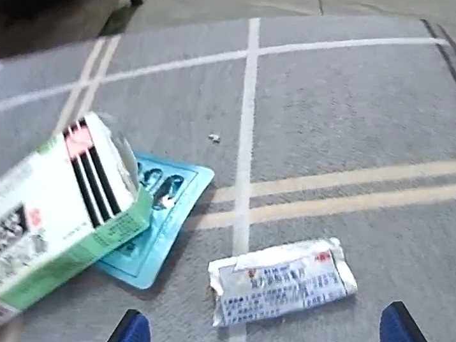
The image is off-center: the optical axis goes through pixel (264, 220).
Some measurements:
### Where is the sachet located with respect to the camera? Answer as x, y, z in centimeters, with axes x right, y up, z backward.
(0.6, -2.7, -15.5)

